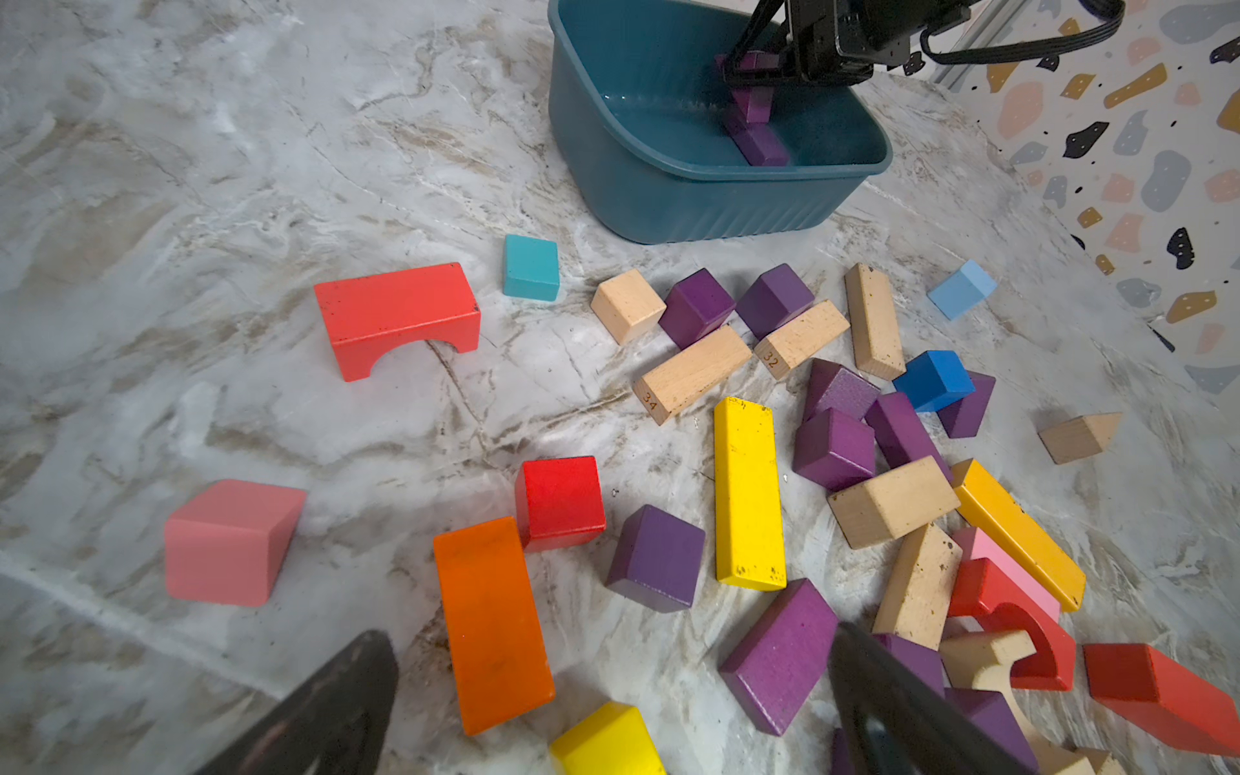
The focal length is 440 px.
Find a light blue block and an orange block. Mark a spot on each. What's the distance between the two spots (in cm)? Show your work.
Light blue block: at (531, 256), depth ≈ 23.0 cm
Orange block: at (501, 668), depth ≈ 13.9 cm
Gap in the image plane ≈ 15.1 cm
Depth gap = 23.0 − 13.9 = 9.1 cm
Distance = √(gap in the image plane² + depth gap²) = √(15.1² + 9.1²) = 17.6 cm
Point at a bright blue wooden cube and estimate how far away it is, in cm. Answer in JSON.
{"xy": [936, 383], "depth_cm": 27.9}
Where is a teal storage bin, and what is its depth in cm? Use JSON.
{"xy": [669, 184], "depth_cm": 23.8}
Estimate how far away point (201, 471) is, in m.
0.157
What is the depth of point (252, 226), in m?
0.203
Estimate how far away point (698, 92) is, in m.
0.362
